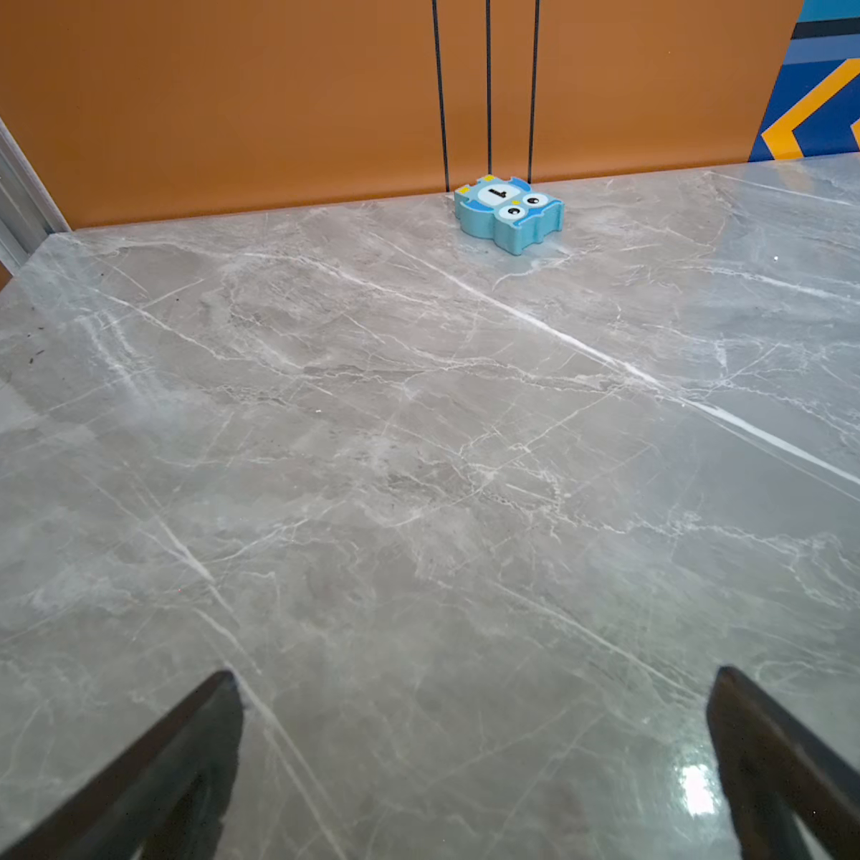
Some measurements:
| the blue owl-shaped block depth (from camera) (centimetres) | 32.0 |
| max dimension of the blue owl-shaped block (centimetres) | 7.5 |
